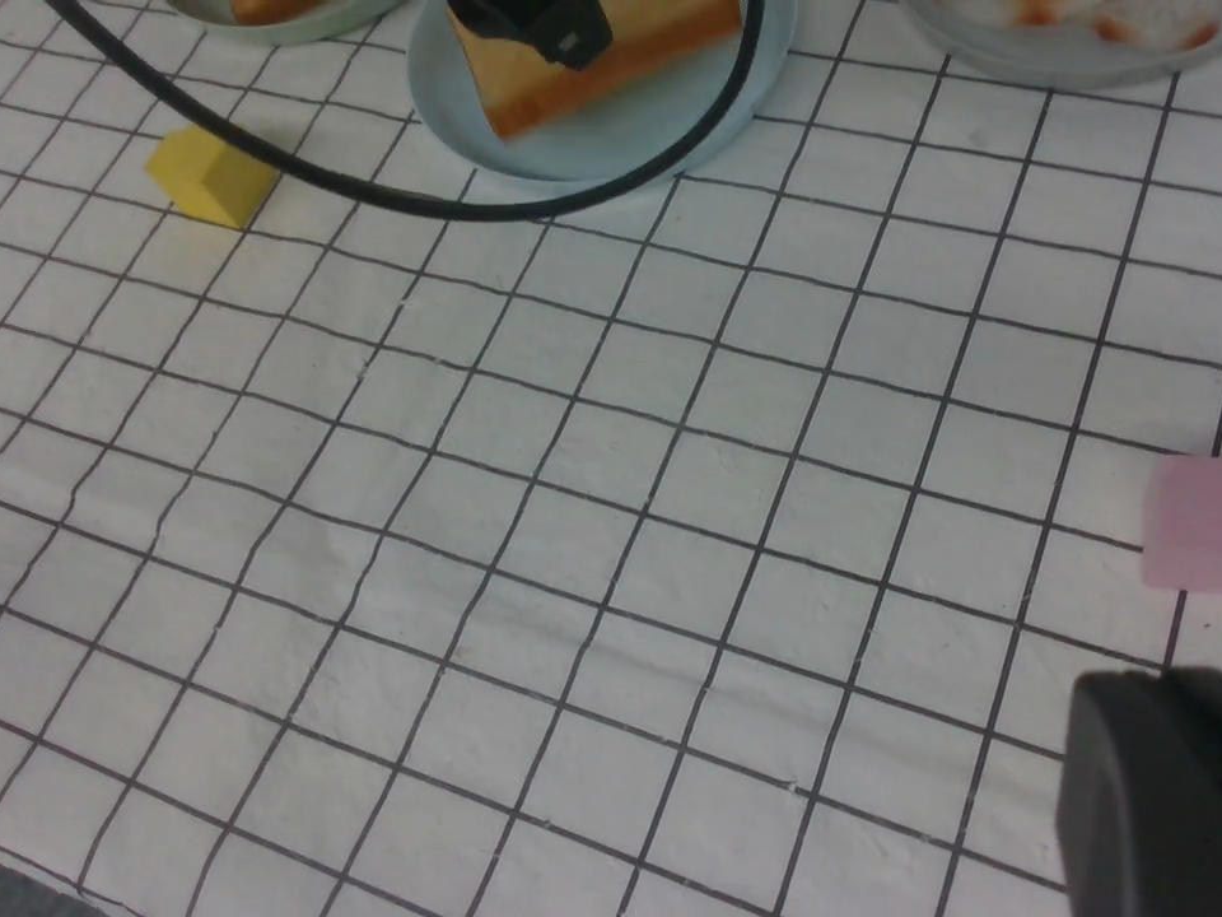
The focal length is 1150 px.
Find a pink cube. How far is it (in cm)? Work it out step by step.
Position in the image: (1212, 494)
Endpoints: (1208, 591), (1217, 457)
Apparent span = √((1217 - 1208)² + (591 - 457)²) = 134 px
Real span ≈ 4.5 cm
Distance = focal length × real span / apparent span = 1150 × 4.5 / 134 = 38.6 cm
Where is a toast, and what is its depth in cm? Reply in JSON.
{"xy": [533, 91], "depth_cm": 49.9}
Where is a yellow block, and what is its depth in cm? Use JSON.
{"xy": [217, 182], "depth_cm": 53.7}
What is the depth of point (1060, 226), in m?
0.47
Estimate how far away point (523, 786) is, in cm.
40.6
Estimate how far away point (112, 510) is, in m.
0.50
